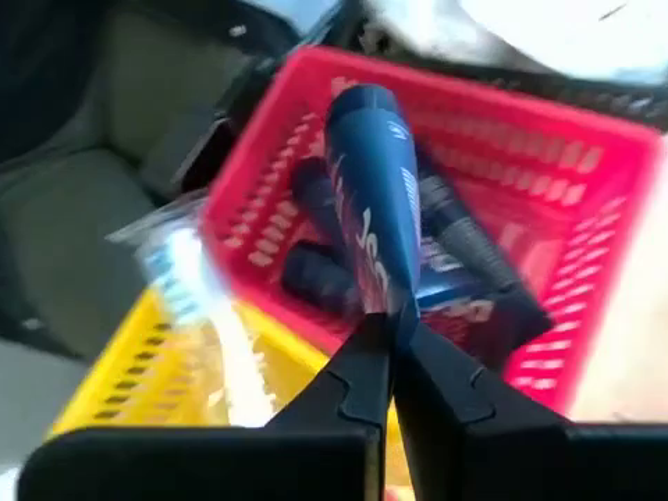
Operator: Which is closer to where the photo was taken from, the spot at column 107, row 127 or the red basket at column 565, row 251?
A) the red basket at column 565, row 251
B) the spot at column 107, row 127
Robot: A
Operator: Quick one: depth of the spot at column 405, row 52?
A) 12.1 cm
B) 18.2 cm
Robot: B
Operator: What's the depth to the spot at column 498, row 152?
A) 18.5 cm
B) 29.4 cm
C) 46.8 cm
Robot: A
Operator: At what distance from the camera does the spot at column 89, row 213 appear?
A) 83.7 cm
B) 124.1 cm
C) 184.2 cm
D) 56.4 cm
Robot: D
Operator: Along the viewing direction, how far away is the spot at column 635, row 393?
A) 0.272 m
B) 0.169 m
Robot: B
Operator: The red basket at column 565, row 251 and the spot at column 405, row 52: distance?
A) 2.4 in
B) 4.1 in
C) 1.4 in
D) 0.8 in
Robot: B
